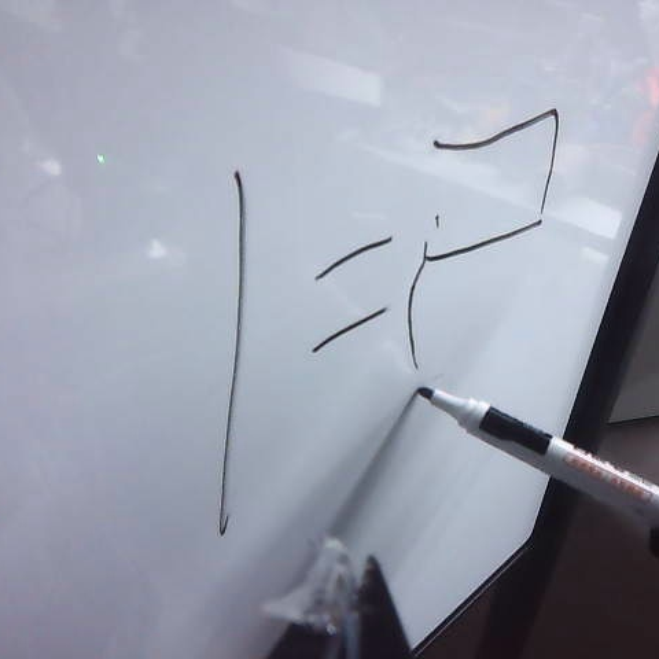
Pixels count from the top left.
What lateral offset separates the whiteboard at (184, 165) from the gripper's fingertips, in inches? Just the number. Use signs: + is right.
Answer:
-1.7
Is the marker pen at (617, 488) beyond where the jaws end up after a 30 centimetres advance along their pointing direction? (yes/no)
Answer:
no
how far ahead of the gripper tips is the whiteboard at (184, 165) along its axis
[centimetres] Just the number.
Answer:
7.9
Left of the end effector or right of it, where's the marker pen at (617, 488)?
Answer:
right
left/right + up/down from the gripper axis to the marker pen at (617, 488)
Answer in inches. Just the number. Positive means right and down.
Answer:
3.4, 3.5
